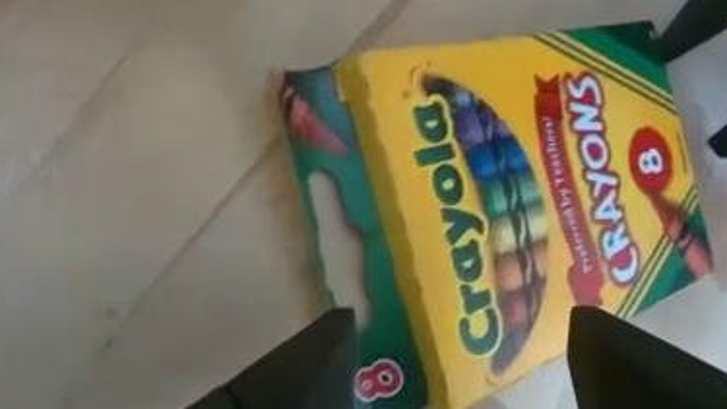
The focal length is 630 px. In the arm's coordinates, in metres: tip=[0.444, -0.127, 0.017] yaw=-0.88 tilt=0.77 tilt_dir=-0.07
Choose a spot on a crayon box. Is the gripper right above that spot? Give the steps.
Crayon box: pixel (497, 152)
Where the gripper would land: (440, 335)
Offset right in the image ≈ 0.014 m
Offset up in the image ≈ 0.037 m
Image right, in the arm's axes = (cos(yaw), sin(yaw)) = (cos(-0.88), sin(-0.88)) = (0.637, -0.771)
Image up, in the arm's axes = (-sin(yaw), cos(yaw)) = (0.771, 0.637)
Move = offset right · image right + offset up · image up = 0.014 · (0.637, -0.771) + 0.037 · (0.771, 0.637) = (0.037, 0.013) m
Target = tip + move = (0.444, -0.127) + (0.037, 0.013) = (0.481, -0.114) m
Distance to move = √(0.037² + 0.013²) = 0.039 m
Lined up (within 0.02 m)? 0.039 ≥ 0.02, so no
